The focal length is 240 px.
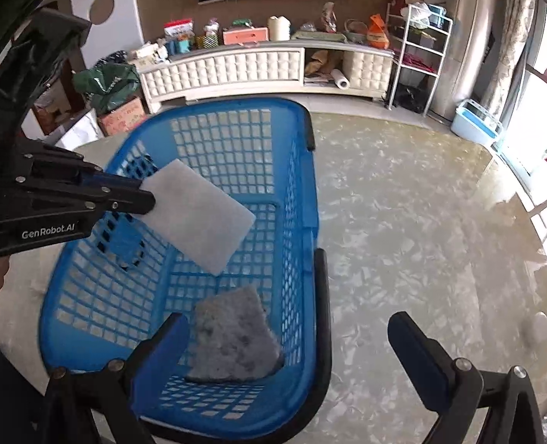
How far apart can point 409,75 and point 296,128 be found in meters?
1.775

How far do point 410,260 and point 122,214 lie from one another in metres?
0.311

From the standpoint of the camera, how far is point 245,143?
0.834ft

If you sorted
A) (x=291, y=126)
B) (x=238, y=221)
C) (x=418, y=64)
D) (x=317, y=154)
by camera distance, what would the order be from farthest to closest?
(x=418, y=64) → (x=317, y=154) → (x=291, y=126) → (x=238, y=221)

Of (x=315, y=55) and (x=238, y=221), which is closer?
(x=238, y=221)

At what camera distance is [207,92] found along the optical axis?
1.376 m

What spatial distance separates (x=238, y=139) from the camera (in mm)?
250

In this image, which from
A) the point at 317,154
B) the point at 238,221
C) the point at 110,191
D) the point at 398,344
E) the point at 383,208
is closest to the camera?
the point at 398,344

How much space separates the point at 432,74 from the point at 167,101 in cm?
187.7

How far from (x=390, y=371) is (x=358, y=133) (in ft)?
1.255

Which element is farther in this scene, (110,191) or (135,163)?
(135,163)

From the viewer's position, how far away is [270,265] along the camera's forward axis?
25.3cm

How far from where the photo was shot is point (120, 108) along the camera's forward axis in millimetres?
1181

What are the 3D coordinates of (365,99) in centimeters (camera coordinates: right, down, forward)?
(61.5, -86.4, 139.6)

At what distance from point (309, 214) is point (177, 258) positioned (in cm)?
19.5

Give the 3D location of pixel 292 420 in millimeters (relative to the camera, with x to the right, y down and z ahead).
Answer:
(6, 77, 68)

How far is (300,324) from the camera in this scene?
101 millimetres

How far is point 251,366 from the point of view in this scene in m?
0.169

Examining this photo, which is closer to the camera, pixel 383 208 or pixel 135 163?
pixel 135 163

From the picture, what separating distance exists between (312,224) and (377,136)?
1.172 feet

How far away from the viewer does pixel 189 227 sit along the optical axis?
0.171m

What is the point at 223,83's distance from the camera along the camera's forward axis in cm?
133.9

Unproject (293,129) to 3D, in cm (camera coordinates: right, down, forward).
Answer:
(1.7, -8.5, 20.5)
